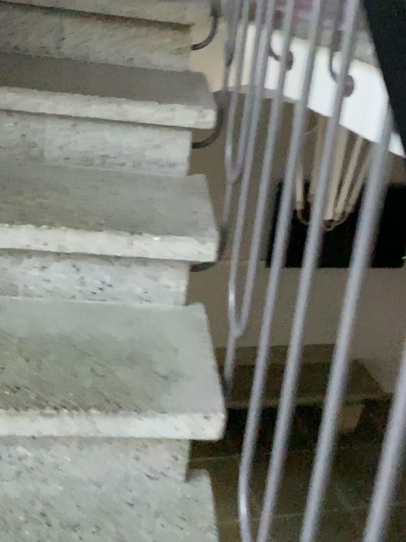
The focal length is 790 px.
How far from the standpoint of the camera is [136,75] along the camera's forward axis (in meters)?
1.69

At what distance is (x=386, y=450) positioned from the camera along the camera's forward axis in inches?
25.3

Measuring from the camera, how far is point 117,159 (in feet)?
5.41

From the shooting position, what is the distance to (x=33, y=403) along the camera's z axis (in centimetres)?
121

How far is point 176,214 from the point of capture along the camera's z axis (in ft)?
4.92

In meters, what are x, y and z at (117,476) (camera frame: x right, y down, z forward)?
(-0.13, 0.33, 1.30)

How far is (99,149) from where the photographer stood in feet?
5.39

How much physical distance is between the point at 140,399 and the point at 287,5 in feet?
2.09

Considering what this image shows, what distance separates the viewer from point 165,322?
145 centimetres

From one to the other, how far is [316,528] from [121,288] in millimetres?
743

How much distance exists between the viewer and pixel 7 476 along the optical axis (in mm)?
1279

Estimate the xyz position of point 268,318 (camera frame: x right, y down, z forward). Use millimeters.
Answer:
(88, 63, 1063)

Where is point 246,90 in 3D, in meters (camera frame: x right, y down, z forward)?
(0.07, -0.30, 1.30)

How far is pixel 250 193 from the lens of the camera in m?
1.19

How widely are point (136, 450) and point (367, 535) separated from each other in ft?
2.22
